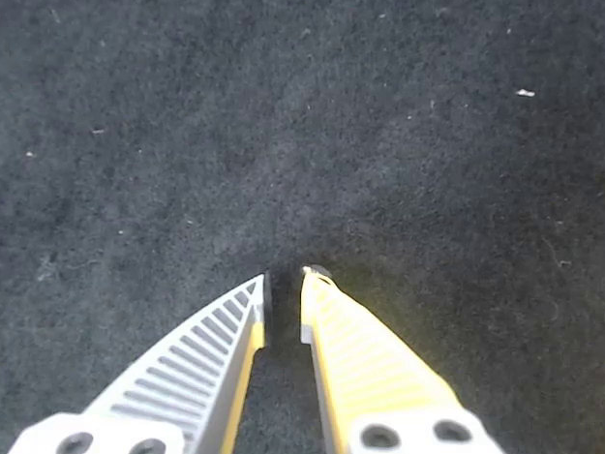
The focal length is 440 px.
Question: Where along the depth axis is the spot at pixel (513, 340), counting from the camera? (Unit: cm) A rough figure will do.
Answer: 13

Question: For this image, determine the depth of the spot at pixel (590, 131). (Unit: cm) A rough figure will do.
Answer: 13

Question: From the camera, how far is the spot at pixel (231, 160)? (Unit: cm) A rough figure will do.
Answer: 12

Question: Determine the distance from the spot at pixel (513, 340) to the spot at pixel (166, 291). (Unit: cm) A rough figure will do.
Answer: 10

